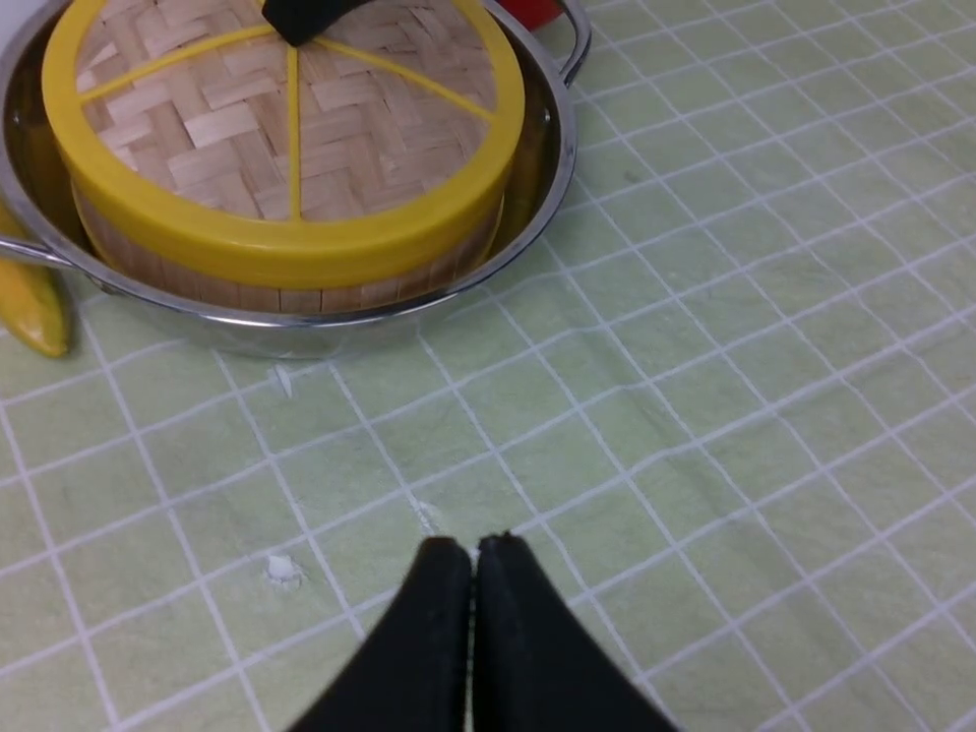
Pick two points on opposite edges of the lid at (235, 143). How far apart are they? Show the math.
Real size ~ 19.9 cm
Endpoints: (59, 143), (516, 143)
Size in pixels = 516 - 59 = 457 px
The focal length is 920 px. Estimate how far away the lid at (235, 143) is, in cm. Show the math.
Distance from the camera = focal length * real size / size in pixels = 920 * 19.9 / 457 = 40.1 cm
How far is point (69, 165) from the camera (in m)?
0.389
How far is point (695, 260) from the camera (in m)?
0.521
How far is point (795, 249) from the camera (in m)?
0.536
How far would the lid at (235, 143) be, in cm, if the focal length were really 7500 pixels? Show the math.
Distance from the camera = focal length * real size / size in pixels = 7500 * 19.9 / 457 = 326.6 cm
